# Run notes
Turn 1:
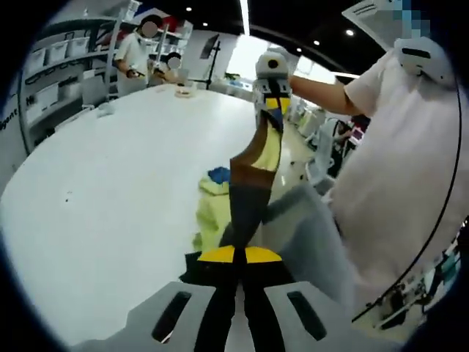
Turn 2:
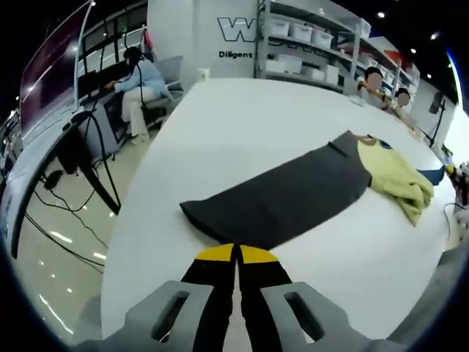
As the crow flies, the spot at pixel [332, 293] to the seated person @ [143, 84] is 2.0m.
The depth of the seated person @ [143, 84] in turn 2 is 1.3m.
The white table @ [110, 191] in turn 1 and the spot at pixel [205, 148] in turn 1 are 0.4m apart.
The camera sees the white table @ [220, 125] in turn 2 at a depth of 0.4m.
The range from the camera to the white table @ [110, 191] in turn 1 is 0.3m.
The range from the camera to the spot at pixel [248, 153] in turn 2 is 0.3m.
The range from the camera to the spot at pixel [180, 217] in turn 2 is 0.2m.
